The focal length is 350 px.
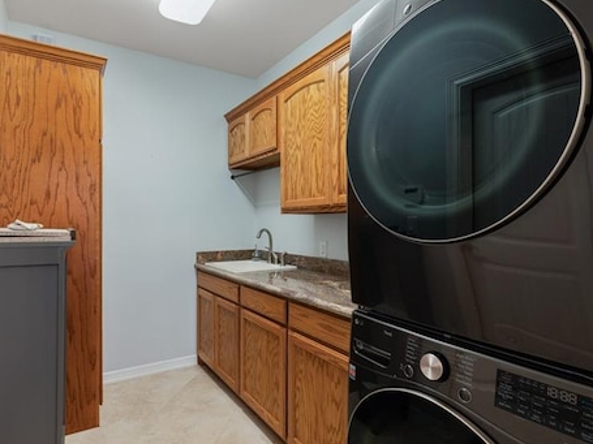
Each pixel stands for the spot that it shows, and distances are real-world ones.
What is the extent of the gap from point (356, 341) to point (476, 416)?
13.1 inches

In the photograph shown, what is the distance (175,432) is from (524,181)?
2.13 metres

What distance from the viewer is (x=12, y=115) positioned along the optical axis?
5.70 feet

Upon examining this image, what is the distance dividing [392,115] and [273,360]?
58.0 inches

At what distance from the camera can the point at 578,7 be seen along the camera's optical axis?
0.59 meters

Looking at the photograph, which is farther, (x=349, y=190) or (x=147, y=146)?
(x=147, y=146)

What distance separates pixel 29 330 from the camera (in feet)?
3.84

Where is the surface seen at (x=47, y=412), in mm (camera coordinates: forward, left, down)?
(1185, 897, 684)

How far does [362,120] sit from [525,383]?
0.69m

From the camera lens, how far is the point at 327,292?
1.71 m

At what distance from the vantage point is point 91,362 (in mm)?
1935

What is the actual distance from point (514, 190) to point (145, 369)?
2.84 meters

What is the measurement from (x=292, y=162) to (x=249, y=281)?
0.81 m

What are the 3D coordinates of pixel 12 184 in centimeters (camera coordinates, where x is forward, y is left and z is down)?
(174, 152, -20)

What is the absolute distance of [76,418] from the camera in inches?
75.3

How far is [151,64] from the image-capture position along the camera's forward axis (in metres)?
2.73

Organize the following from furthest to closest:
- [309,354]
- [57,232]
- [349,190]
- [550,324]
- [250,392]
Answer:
[250,392] → [309,354] → [57,232] → [349,190] → [550,324]

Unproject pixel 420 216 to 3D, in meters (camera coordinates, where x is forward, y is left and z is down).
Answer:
(0.82, -0.28, -0.01)

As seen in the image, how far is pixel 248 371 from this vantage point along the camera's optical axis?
214cm

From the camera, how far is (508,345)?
68 cm

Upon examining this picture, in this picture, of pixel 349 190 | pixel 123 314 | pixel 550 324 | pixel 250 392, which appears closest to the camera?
pixel 550 324

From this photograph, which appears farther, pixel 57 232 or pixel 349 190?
pixel 57 232

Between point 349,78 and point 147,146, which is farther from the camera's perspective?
point 147,146
